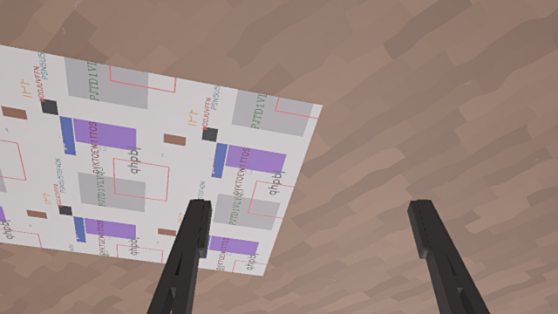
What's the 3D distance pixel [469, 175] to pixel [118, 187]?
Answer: It comes to 27.6 cm.
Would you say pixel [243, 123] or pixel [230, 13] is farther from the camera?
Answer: Probably pixel [243, 123].
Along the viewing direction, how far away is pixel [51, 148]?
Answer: The camera is 32.6 cm from pixel [51, 148].
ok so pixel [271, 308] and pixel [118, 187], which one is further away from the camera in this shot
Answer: The more distant is pixel [271, 308].
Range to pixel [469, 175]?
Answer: 34.3 cm.
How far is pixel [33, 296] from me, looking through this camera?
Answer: About 46.5 cm.
